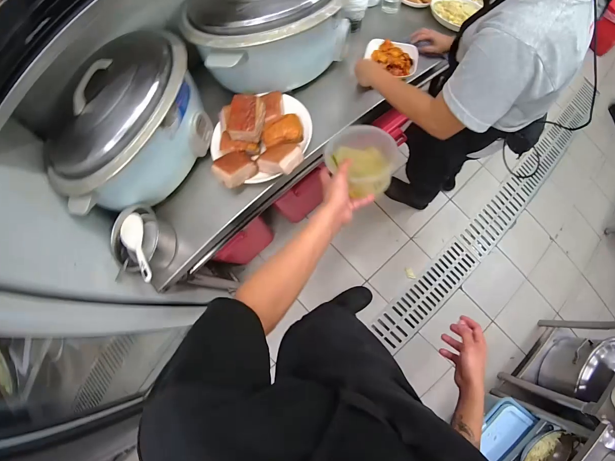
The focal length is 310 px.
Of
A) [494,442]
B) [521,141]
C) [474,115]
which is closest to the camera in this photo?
[474,115]

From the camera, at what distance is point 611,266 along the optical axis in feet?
4.042

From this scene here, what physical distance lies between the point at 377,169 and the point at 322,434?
1.719 ft

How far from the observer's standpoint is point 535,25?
28.6 cm

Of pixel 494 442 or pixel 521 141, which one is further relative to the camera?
pixel 494 442

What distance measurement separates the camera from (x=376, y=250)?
1.483 meters

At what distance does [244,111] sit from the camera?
2.178 feet

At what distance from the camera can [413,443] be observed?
21.5 centimetres

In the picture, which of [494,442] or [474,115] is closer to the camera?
[474,115]

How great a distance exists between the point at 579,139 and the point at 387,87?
1.824 m

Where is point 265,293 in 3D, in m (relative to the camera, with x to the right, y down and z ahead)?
(-0.061, 0.087, 0.430)

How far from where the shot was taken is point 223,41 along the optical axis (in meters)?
0.586

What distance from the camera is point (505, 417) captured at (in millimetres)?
854

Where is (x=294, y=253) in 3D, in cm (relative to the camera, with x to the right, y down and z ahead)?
(-1.9, 3.3, 46.2)

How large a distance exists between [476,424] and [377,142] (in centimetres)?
58.0

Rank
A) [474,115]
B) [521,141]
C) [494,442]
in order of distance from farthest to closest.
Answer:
1. [494,442]
2. [521,141]
3. [474,115]

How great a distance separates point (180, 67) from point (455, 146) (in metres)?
0.697

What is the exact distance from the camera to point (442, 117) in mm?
535

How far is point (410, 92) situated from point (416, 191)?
57.4 cm

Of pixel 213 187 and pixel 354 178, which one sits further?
pixel 213 187

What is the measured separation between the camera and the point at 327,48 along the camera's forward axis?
701 mm

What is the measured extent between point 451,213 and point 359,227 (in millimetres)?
480

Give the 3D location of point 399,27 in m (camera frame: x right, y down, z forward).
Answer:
(0.306, -0.750, 0.938)
